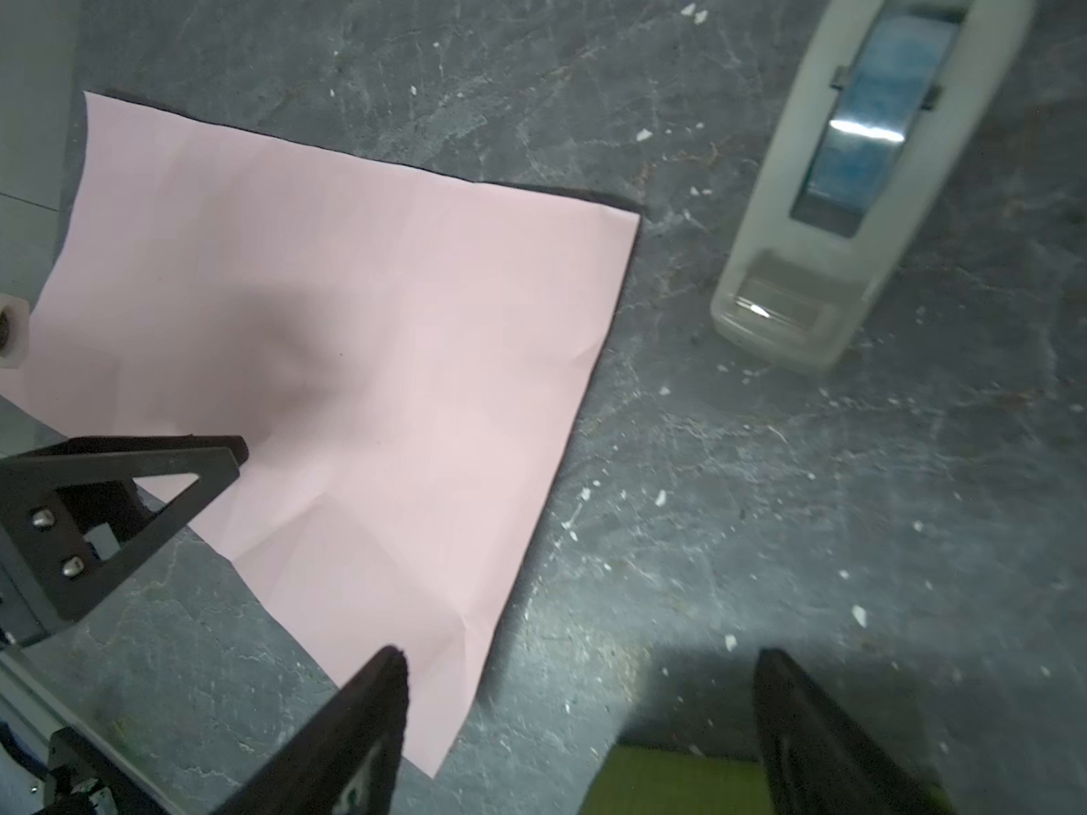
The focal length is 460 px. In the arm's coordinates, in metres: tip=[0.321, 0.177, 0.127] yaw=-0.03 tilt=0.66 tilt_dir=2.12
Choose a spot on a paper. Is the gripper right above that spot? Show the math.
Paper: at (337, 307)
Where the gripper would land: (684, 549)
Offset right in the image ≈ -0.217 m
Offset up in the image ≈ 0.126 m
Image right, in the arm's axes = (cos(yaw), sin(yaw)) = (cos(-0.03), sin(-0.03)) = (1.000, -0.030)
Image up, in the arm's axes = (-sin(yaw), cos(yaw)) = (0.030, 1.000)
Move = offset right · image right + offset up · image up = -0.217 · (1.000, -0.030) + 0.126 · (0.030, 1.000) = (-0.213, 0.133) m
New position = tip + move = (0.321, 0.177) + (-0.213, 0.133) = (0.108, 0.310) m
Length of the move = √((-0.213)² + 0.133²) = 0.251 m
Lined up (within 0.02 m)? 0.251 ≥ 0.02, so no
